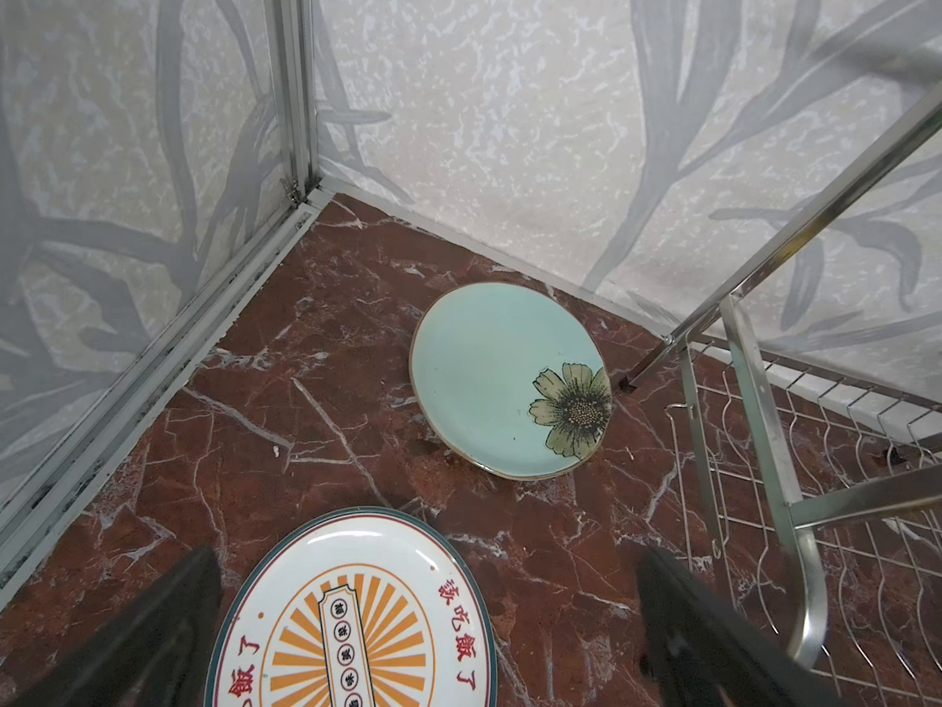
[request] Which side of the gripper jaws is the pale mint flower plate at (502, 379) on in the image, right or left?
A: left
B: right
[reply] B
[request] Is 0.5 m forward too short, in the sense that the gripper's fingertips would stop short of the pale mint flower plate at (502, 379)?
A: Yes
B: No
[reply] B
[request] Left or right: which way does the pale mint flower plate at (502, 379) travel to reach the white sunburst plate at (350, 615) in this shot?
A: left
B: right
[reply] A
[request] Which vertical direction in the image should the gripper move in to line up with the white sunburst plate at (350, 615)?
A: up
B: down
[reply] B
[request] To get the white sunburst plate at (350, 615) to the pale mint flower plate at (502, 379), which way does it have to go in the frame: down or up?
A: up
B: down
[reply] A
